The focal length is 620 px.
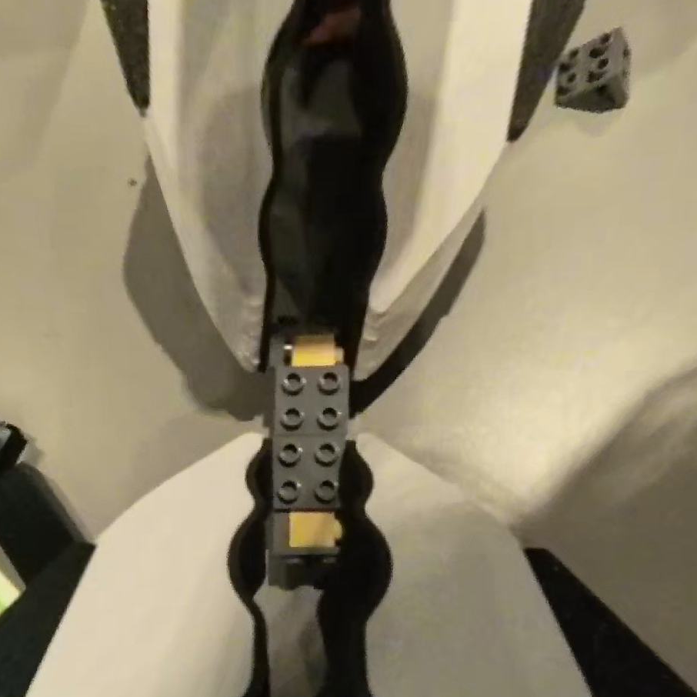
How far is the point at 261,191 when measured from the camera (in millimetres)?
131

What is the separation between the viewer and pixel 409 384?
16.0 cm

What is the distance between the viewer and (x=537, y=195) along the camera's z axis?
0.603ft

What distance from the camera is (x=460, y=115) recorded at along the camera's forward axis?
0.13m

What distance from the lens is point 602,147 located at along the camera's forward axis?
18.9cm

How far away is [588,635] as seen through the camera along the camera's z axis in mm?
76

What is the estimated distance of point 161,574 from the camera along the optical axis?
82 mm
